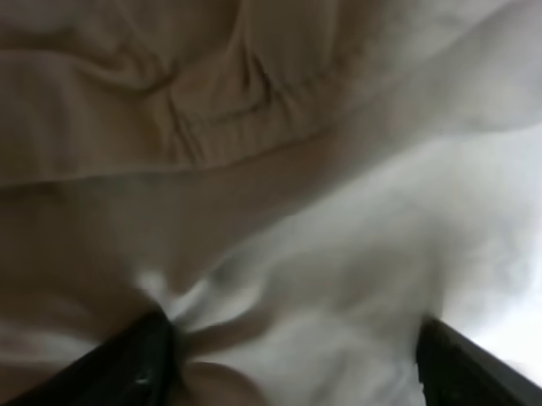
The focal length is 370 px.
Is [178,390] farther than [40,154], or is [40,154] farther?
[178,390]

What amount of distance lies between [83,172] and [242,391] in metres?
0.06

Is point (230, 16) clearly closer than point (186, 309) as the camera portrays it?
Yes

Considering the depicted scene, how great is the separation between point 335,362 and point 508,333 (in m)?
0.05

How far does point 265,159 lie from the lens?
0.254 feet

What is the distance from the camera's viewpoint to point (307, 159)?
7.7 cm

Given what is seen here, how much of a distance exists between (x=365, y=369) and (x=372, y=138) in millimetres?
60

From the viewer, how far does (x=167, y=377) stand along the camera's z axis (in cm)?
9.6

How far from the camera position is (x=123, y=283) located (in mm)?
87

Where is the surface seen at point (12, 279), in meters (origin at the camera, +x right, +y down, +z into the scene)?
(-0.057, 0.017, 0.086)

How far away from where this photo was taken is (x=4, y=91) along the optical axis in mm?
71

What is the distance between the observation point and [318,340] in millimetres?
92

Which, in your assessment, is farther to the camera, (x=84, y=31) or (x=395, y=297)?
(x=395, y=297)

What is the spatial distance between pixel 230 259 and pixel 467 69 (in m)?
0.06

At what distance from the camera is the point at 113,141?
74mm

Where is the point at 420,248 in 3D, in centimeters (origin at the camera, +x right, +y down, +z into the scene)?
(3.6, 1.1, 8.6)

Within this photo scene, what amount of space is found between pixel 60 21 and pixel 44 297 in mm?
59

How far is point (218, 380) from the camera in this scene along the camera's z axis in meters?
0.10

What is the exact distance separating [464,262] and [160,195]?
72 mm

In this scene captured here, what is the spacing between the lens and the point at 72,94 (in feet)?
0.23

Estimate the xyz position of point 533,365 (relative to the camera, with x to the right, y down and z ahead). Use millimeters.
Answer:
(75, 47, 100)
